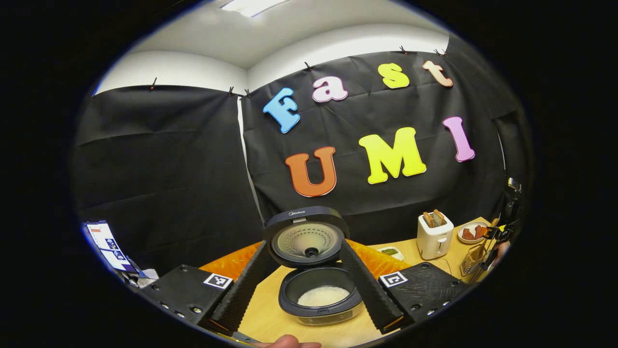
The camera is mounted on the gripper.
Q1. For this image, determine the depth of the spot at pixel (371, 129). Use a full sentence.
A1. From the lens, the spot at pixel (371, 129) is about 76.3 centimeters away.

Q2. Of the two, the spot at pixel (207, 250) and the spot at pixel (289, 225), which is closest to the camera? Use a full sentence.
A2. Comparing the spot at pixel (207, 250) and the spot at pixel (289, 225), the smaller distance from the camera belongs to the spot at pixel (289, 225).

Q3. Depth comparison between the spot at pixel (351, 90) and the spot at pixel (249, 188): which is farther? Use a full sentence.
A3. Of the pair the spot at pixel (351, 90) and the spot at pixel (249, 188), the one farther out is the spot at pixel (249, 188).

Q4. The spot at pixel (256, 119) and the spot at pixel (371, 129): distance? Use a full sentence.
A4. The estimated distance from the spot at pixel (371, 129) to the spot at pixel (256, 119) is 81.3 centimeters.

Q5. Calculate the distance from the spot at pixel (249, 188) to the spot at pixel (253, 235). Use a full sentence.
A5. In the real scene, the spot at pixel (249, 188) and the spot at pixel (253, 235) are separated by 36.7 centimeters, point to point.

